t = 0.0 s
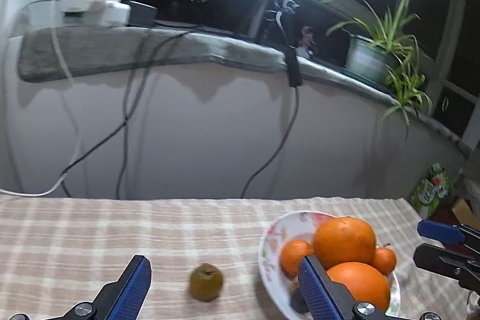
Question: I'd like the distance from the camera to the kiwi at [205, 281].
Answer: 7.9 inches

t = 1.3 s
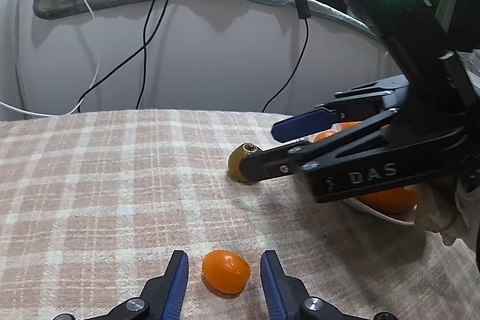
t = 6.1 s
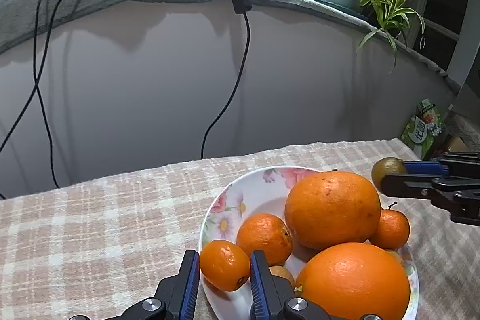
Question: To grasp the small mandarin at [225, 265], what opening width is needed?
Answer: 1.1 inches

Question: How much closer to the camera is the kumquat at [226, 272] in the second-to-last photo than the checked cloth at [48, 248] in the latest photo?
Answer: 1.0 inches

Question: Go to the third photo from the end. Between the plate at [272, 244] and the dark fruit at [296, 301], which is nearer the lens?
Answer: the dark fruit

